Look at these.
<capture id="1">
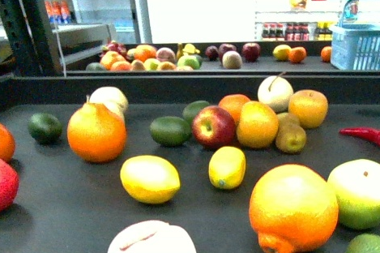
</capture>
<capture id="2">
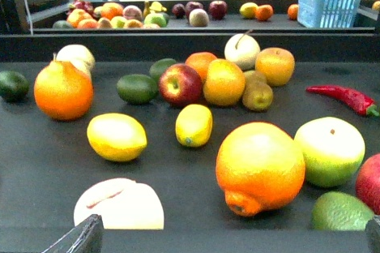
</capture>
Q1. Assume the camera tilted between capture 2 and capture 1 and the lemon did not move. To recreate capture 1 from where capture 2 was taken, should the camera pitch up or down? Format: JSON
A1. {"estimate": "up"}

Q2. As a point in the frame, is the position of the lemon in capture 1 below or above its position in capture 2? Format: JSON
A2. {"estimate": "below"}

